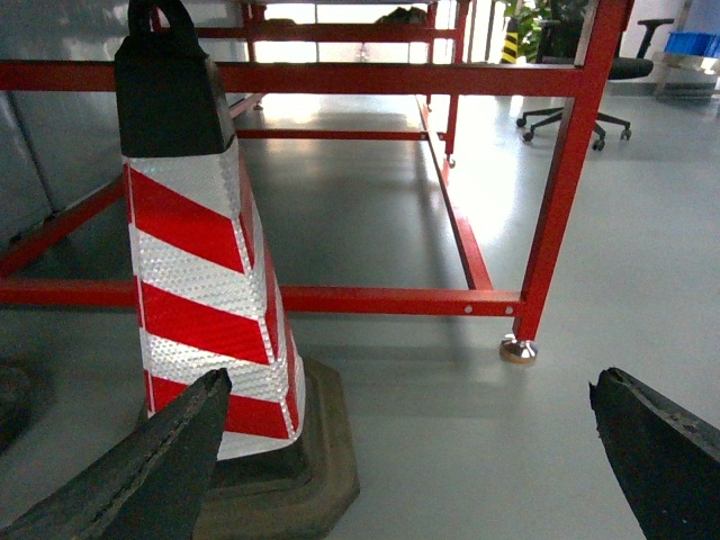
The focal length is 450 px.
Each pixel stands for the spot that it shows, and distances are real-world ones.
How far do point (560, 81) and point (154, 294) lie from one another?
625 mm

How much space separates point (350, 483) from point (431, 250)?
81.6cm

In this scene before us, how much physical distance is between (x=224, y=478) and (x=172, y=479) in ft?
2.107

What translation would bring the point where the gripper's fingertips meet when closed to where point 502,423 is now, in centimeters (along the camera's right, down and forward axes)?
(22.9, 23.3, 69.4)

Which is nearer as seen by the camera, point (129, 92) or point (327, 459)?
point (129, 92)

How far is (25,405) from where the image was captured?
0.790m

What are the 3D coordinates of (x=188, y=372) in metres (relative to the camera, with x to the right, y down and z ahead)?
(-0.224, 0.117, 0.561)

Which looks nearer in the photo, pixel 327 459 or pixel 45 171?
pixel 327 459

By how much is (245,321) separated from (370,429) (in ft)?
1.156

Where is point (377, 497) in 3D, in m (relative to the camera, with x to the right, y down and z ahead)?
(0.014, 0.328, 0.671)

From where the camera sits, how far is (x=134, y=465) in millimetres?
68

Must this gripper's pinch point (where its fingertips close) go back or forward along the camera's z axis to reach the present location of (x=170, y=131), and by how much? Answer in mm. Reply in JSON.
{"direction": "forward", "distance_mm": 349}

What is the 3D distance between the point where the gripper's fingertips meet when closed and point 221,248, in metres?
0.441

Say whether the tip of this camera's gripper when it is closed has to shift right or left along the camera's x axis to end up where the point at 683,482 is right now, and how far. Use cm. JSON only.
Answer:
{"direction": "right", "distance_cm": 4.5}

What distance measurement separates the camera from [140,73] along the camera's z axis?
16.84 inches

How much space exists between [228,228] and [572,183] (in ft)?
1.815

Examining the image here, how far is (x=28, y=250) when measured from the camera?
1.066 m

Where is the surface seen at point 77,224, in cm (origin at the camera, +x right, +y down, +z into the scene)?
(-79.6, -15.0, 122.7)

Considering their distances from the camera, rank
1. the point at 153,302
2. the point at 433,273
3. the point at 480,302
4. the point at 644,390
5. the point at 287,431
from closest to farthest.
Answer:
the point at 644,390
the point at 153,302
the point at 287,431
the point at 480,302
the point at 433,273

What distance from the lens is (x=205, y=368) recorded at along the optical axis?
561mm

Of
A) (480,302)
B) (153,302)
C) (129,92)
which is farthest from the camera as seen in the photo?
(480,302)

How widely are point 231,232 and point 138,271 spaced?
0.373ft

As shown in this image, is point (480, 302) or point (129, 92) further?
point (480, 302)

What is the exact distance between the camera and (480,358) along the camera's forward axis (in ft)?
3.079

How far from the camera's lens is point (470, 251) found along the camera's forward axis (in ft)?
3.424

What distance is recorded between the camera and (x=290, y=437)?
62.8 cm

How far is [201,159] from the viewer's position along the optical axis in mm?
464
